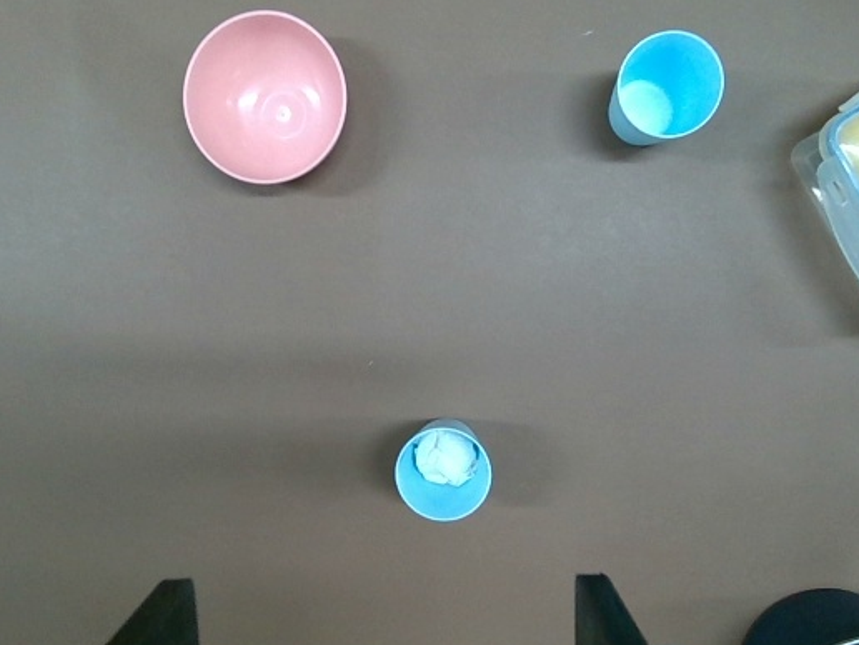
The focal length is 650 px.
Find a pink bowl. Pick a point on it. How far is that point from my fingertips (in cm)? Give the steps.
Where the fingertips would meet: pixel (387, 584), depth: about 16.4 cm
Pink bowl: pixel (265, 95), depth: about 55.4 cm
Forward = object depth - fingertip depth = 55.4 - 16.4 = 39.0 cm
Right of the fingertips: about -13.1 cm
Down from the fingertips: about -27.8 cm
Total distance = sqrt(forward^2 + right^2 + down^2) = sqrt(39.0^2 + (-13.1)^2 + (-27.8)^2) = 49.7 cm
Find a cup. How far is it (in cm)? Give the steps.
Pixel: (671, 79)
Edge pixels: (666, 32), (666, 140)
Span in pixels = 140 - 32 = 108 px
Real span: about 8.4 cm
Depth = focal length * real span / span in pixels = 650 * 8.4 / 108 = 50.6 cm
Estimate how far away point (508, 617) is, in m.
0.609
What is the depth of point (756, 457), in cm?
57.3
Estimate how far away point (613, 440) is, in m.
0.581
